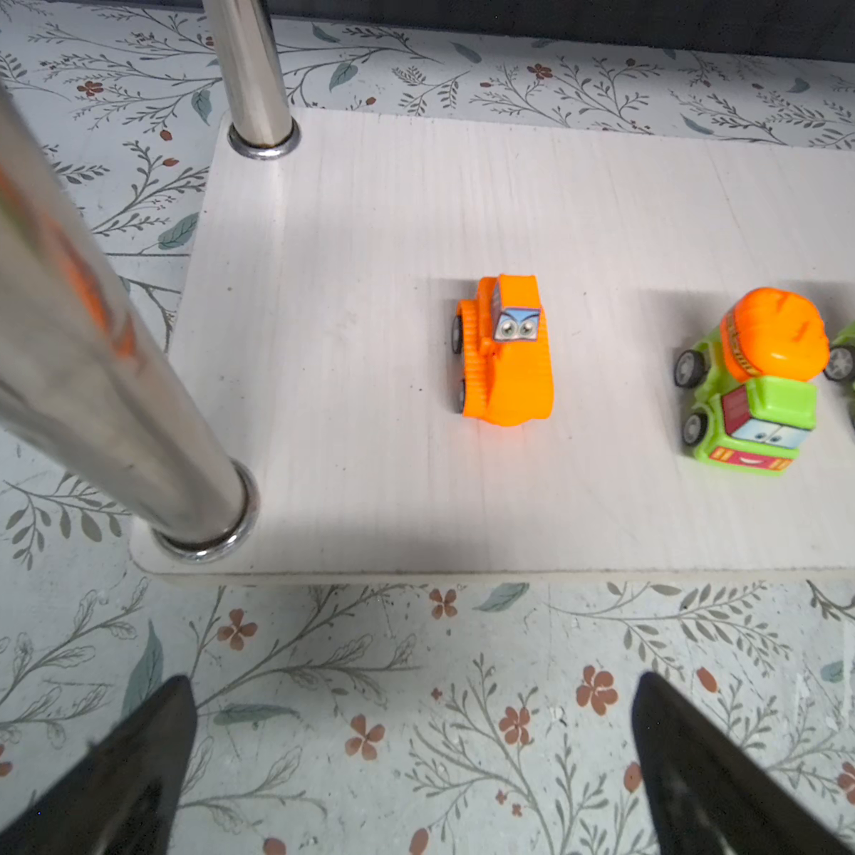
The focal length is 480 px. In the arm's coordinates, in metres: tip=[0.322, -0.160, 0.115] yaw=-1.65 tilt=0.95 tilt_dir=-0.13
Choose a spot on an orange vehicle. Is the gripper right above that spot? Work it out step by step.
Orange vehicle: pixel (506, 348)
Where the gripper would land: (387, 703)
Offset right in the picture: about 0.031 m
Offset up in the picture: about 0.090 m
Picture right, in the arm's axes = (cos(yaw), sin(yaw)) = (cos(-1.65), sin(-1.65)) = (-0.079, -0.997)
Picture up, in the arm's axes = (-sin(yaw), cos(yaw)) = (0.997, -0.079)
Move = offset right * picture right + offset up * picture up = 0.031 * (-0.079, -0.997) + 0.090 * (0.997, -0.079) = (0.087, -0.038) m
Goal = tip + move = (0.322, -0.160) + (0.087, -0.038) = (0.409, -0.198) m
Length of the move = sqrt(0.087^2 + (-0.038)^2) = 0.095 m
Lined up (within 0.02 m)? 0.095 >= 0.02, so no
